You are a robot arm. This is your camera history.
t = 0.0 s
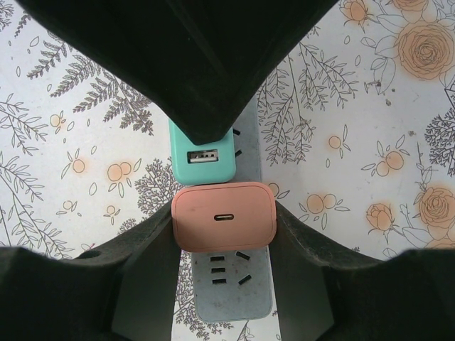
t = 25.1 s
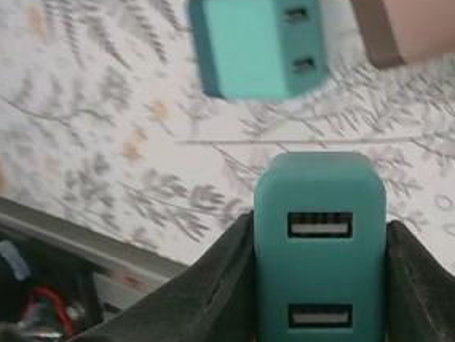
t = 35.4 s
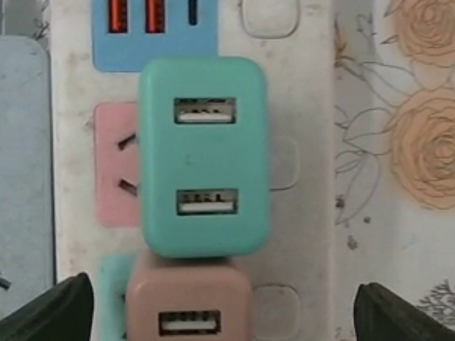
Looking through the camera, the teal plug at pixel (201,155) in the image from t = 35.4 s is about 11.8 centimetres away.
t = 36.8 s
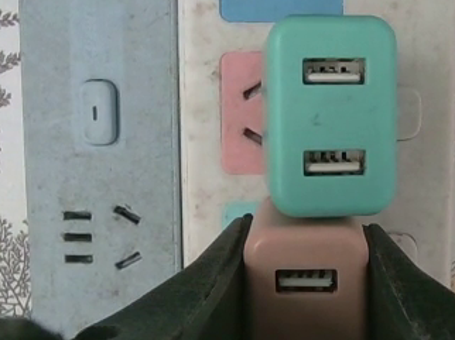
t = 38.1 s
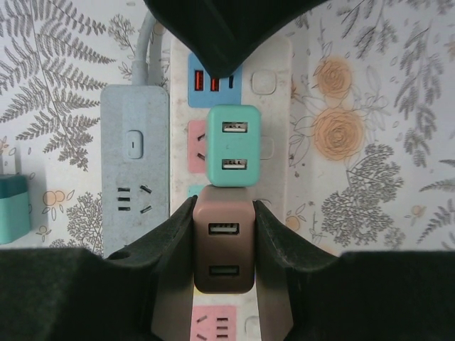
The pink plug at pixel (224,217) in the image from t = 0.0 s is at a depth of 11.4 centimetres.
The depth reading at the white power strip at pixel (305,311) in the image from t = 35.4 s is 16.5 centimetres.
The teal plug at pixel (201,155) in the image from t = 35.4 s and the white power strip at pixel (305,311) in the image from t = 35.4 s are 6.9 centimetres apart.
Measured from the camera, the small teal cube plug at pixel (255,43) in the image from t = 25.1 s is 22.0 centimetres away.
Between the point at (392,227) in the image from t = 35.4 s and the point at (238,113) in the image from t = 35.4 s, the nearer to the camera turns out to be the point at (238,113) in the image from t = 35.4 s.
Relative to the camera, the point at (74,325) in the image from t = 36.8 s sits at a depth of 17.2 centimetres.
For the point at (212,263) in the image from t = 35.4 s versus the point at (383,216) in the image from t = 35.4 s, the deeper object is the point at (383,216) in the image from t = 35.4 s.
